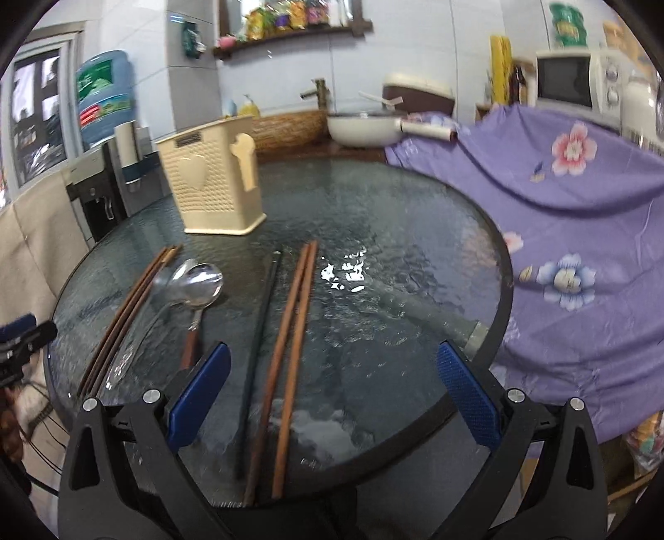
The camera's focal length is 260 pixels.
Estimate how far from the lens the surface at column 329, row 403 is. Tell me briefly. Roughly 5.7 inches from the viewpoint.
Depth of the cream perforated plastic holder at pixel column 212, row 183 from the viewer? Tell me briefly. About 11.8 inches.
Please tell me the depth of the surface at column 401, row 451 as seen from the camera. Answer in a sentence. That's 4.5 inches.
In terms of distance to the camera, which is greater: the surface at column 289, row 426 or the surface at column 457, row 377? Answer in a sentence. It would be the surface at column 289, row 426.
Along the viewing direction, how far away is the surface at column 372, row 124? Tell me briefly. Depth: 27.2 inches.
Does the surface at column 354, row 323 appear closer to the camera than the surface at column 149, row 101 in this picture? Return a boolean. true
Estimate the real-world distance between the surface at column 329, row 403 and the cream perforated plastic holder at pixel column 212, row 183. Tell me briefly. About 11.6 inches.
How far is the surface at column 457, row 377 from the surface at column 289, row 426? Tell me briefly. Somewhere around 3.9 inches.
